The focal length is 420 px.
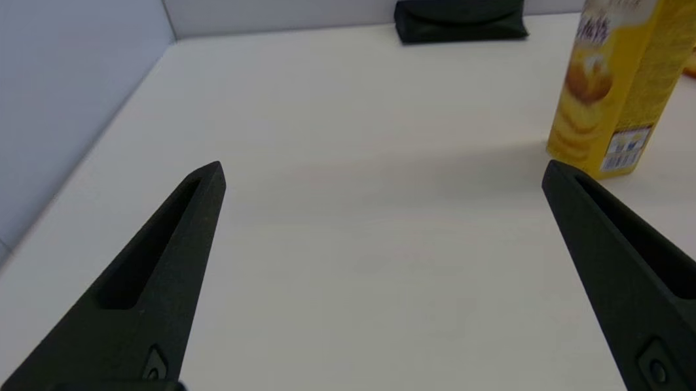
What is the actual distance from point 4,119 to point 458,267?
38.8 cm

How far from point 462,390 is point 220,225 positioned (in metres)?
0.217

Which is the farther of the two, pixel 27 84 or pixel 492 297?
pixel 27 84

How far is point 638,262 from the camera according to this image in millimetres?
79

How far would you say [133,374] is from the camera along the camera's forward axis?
6.7 cm

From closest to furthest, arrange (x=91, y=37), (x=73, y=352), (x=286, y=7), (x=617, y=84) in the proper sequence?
(x=73, y=352) → (x=617, y=84) → (x=91, y=37) → (x=286, y=7)

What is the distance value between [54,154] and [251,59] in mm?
266

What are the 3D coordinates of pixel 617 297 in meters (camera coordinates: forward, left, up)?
(0.085, -0.055, -0.021)

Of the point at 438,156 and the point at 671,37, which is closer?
the point at 671,37

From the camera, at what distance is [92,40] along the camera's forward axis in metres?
0.466

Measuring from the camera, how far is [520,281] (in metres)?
0.279

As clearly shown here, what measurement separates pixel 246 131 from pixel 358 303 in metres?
0.243

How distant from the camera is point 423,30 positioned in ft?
1.808

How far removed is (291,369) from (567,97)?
0.285 metres

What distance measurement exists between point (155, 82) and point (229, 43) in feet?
0.433

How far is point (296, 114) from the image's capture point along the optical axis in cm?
45.8

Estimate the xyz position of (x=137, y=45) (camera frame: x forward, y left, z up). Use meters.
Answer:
(0.552, 0.273, 0.196)

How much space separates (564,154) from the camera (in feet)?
1.145

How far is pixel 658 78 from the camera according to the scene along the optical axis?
0.928 feet

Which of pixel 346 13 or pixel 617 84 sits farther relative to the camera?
pixel 346 13

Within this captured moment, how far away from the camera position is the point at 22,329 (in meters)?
0.289

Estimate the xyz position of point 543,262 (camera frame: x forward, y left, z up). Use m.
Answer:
(0.287, -0.134, -0.046)

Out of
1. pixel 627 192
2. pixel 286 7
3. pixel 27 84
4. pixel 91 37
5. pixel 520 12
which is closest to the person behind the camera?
pixel 627 192
